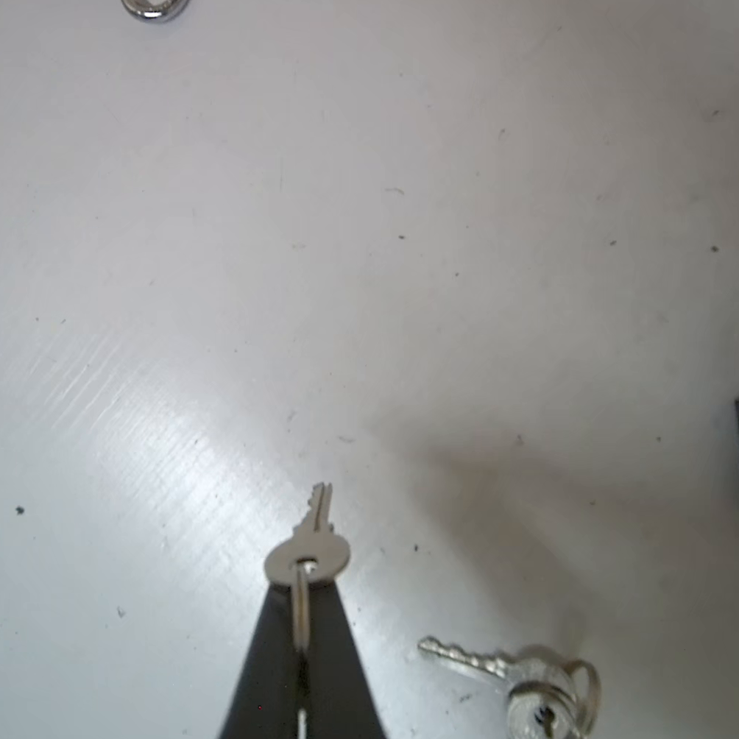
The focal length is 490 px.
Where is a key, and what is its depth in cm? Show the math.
Location: (318, 550)
Opposite edges: (294, 529), (346, 564)
Apparent size = √((346 - 294)² + (564 - 529)²) = 63 px
Real size ≈ 1.1 cm
Depth = focal length · real size / apparent size = 490 · 1.1 / 63 = 8.6 cm
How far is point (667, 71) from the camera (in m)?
0.14
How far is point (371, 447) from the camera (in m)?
0.15
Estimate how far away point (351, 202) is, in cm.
15.7
